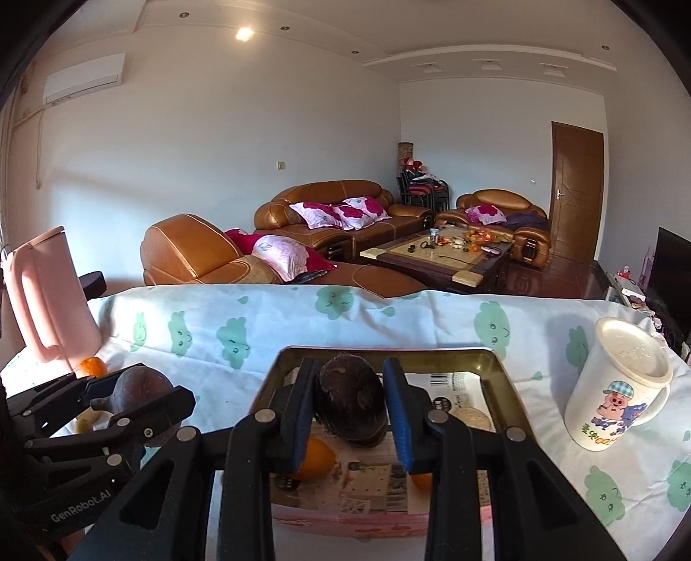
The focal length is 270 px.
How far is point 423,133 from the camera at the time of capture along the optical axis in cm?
379.1

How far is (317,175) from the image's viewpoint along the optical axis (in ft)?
9.887

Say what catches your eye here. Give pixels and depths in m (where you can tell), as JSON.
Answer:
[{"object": "pink jug", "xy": [48, 298]}, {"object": "tray", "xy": [503, 376], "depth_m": 0.190}, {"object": "white lidded mug", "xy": [618, 384]}]

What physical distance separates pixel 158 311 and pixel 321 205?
7.760 ft

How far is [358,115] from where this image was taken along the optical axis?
10.466 ft

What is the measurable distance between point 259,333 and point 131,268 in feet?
7.547

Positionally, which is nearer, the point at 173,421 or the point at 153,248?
the point at 173,421

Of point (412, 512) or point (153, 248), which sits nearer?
point (412, 512)

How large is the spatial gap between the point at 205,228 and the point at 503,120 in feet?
14.041

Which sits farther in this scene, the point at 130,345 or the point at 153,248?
the point at 153,248

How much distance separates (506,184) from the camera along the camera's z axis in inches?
129.76

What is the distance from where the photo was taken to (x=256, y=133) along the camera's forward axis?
7.356 feet

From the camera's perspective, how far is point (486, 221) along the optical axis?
293.4 cm

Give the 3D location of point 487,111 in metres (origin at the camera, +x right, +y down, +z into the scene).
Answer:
(2.184, -2.916, 2.974)

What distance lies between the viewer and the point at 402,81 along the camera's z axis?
3.491 meters

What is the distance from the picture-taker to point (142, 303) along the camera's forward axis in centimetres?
31.8

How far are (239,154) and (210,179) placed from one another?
413mm

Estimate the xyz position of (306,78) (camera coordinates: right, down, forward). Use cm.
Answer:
(-50.7, -268.1, 238.9)
